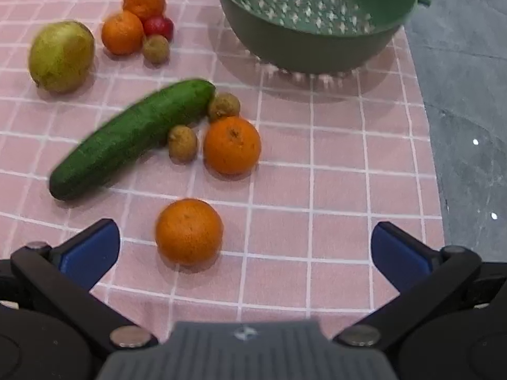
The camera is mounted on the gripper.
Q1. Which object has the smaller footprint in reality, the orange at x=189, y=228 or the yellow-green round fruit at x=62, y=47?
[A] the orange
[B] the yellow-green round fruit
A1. [A] the orange

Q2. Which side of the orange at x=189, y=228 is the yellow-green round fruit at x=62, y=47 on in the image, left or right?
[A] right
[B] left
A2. [B] left

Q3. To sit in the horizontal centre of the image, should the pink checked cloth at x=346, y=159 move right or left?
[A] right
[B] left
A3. [B] left

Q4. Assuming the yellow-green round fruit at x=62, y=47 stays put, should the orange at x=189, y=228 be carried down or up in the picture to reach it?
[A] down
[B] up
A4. [B] up

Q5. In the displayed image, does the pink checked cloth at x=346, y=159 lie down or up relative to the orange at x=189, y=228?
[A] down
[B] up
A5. [B] up

